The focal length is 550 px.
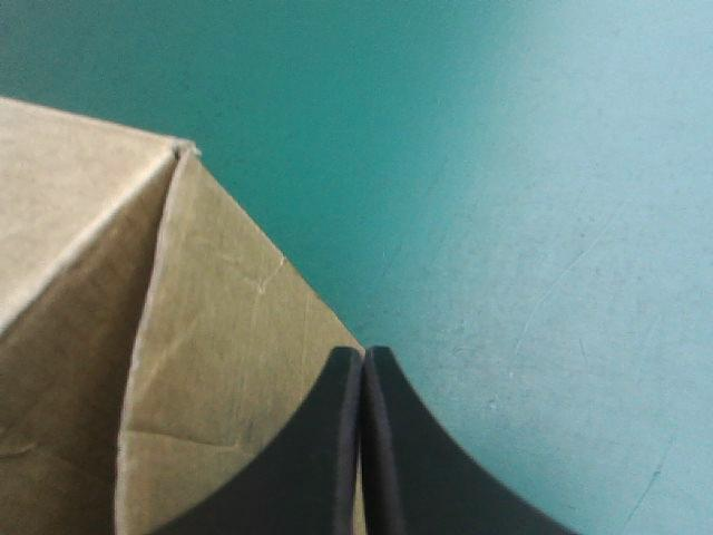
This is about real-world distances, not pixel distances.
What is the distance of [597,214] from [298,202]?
157mm

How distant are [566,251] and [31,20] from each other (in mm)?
429

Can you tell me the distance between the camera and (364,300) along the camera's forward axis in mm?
282

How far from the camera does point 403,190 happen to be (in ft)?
0.983

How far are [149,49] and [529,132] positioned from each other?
0.870ft

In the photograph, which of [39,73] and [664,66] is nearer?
[664,66]

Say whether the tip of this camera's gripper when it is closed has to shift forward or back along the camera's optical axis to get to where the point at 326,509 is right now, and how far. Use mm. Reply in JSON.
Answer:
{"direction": "back", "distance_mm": 59}

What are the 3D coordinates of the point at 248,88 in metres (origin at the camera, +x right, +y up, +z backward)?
(-0.068, 0.098, -0.353)

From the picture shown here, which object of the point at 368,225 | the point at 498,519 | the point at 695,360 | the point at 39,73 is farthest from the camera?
the point at 39,73

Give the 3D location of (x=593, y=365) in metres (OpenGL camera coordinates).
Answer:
(0.105, -0.055, -0.245)

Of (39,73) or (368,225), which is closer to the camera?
(368,225)

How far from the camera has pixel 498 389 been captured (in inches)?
9.89

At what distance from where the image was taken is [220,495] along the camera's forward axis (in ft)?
0.219

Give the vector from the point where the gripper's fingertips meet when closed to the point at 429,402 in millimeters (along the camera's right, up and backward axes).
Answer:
(33, -43, -134)

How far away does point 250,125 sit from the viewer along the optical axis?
0.342 meters

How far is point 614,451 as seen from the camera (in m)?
0.231

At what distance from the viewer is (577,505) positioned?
0.228m

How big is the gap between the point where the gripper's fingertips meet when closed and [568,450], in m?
0.155

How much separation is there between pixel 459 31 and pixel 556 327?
18.3 cm

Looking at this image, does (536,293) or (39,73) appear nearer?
(536,293)

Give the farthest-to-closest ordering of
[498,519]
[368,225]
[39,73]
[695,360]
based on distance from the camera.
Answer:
[39,73], [368,225], [695,360], [498,519]

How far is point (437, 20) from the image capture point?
13.23 inches

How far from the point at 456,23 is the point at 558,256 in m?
0.157

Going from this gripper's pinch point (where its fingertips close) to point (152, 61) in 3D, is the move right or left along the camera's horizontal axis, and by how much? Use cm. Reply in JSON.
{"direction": "left", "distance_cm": 14.2}

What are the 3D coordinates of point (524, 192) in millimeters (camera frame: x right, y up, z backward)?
(86, 25, -282)

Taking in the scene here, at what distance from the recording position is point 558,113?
0.294 metres

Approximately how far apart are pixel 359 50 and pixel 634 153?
169 millimetres
